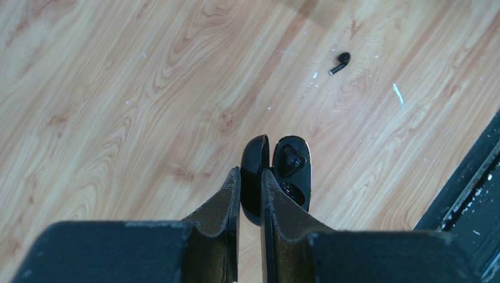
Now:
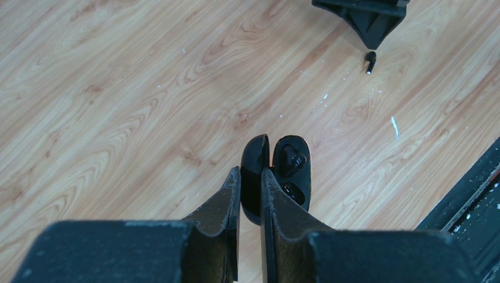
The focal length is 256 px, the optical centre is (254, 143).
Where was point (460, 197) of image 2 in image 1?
[479, 158]
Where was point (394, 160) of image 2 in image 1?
[402, 132]
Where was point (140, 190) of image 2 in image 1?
[137, 218]
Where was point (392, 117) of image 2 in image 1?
[394, 84]
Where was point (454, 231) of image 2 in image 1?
[475, 195]
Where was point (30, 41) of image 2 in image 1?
out of view
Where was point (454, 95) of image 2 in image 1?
[463, 43]
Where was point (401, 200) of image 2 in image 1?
[415, 174]
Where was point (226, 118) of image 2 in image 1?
[209, 123]
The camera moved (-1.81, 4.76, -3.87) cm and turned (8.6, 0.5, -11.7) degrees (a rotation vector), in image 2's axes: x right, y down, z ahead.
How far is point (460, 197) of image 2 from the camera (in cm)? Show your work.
Same point in image 1: (479, 158)
Lens distortion: small
Without the rotation = (479, 158) rotated by (-8.6, -0.5, 11.7) degrees = (471, 244)
Shift in y = 244 − 197 = 47 px
Pixels from centre = 244 − 143 = 101 px
Depth = (focal length × move down − pixels from centre × move ahead) / shift = (256 × 4.76 − 101 × (-3.87)) / 47 = (1218.56 − (-390.87)) / 47 = 1609.43 / 47 = 34.2 cm
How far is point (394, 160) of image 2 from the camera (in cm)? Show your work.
Same point in image 1: (402, 132)
Lens distortion: small
Without the rotation = (402, 132) rotated by (-8.6, -0.5, 11.7) degrees = (396, 201)
Shift in y = 201 − 160 = 41 px
Pixels from centre = 201 − 143 = 58 px
Depth = (focal length × move down − pixels from centre × move ahead) / shift = (256 × 4.76 − 58 × (-3.87)) / 41 = (1218.56 − (-224.46)) / 41 = 1443.02 / 41 = 35.2 cm
